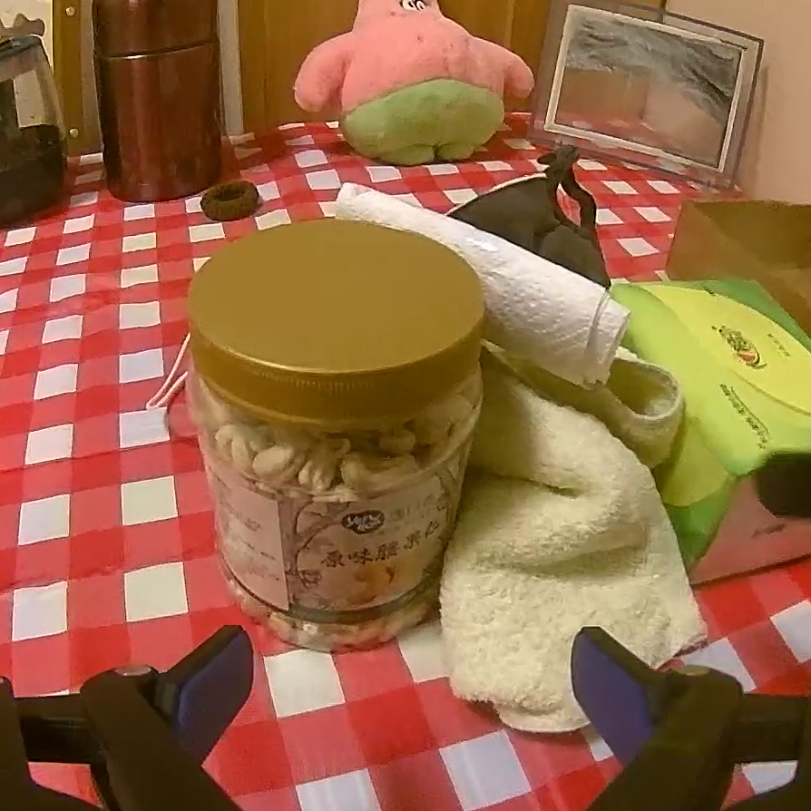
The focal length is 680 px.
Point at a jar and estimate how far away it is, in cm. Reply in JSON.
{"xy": [333, 339], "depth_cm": 17.9}
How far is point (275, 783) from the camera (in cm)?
21.9
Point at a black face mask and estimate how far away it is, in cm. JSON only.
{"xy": [520, 212], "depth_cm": 26.6}
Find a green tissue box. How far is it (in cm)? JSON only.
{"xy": [757, 384], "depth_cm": 25.0}
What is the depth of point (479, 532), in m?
0.244
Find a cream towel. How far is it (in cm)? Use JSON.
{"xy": [565, 540], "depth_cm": 23.6}
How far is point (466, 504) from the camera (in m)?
0.258
